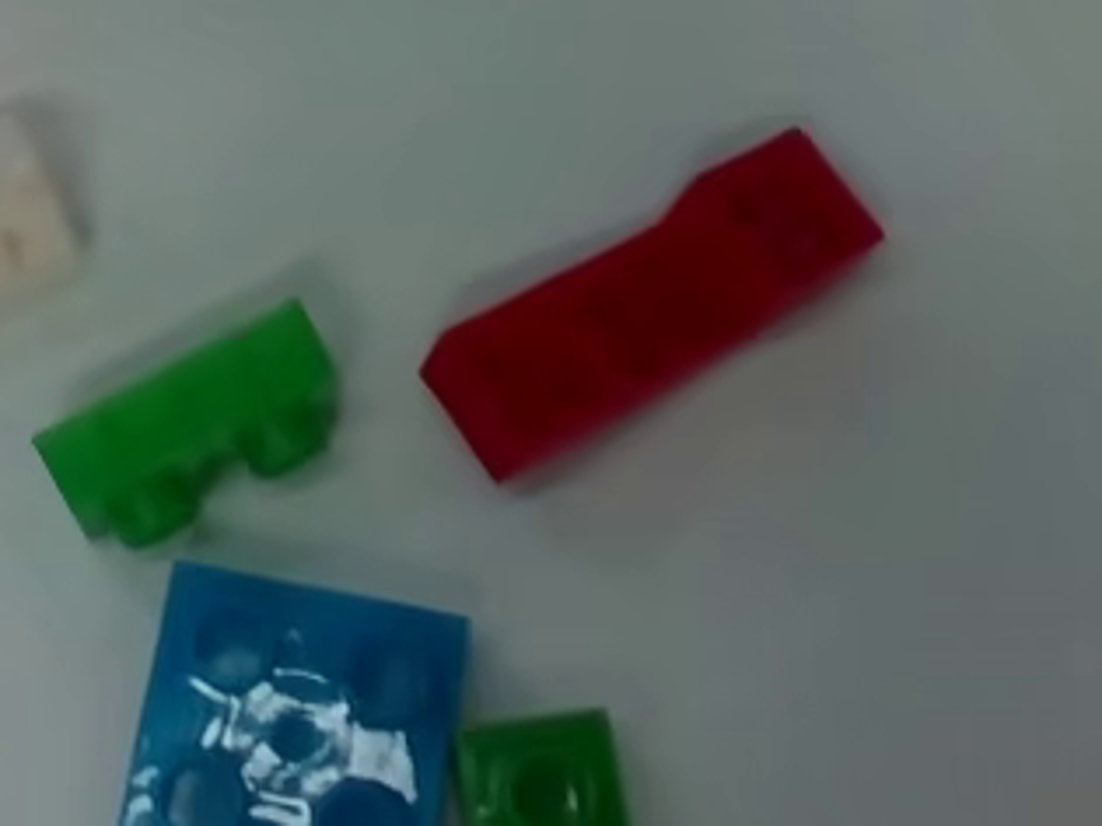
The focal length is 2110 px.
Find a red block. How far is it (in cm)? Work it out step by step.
Position in the image: (551, 365)
Edge pixels: (455, 424), (846, 184)
Size in the image = √((846 - 455)² + (424 - 184)²) = 459 px
Actual size ≈ 5.0 cm
Distance = focal length · actual size / size in the image = 2110 · 5.0 / 459 = 23.0 cm
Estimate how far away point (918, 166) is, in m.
0.237
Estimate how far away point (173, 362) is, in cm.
23.2
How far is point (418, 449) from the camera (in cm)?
22.9
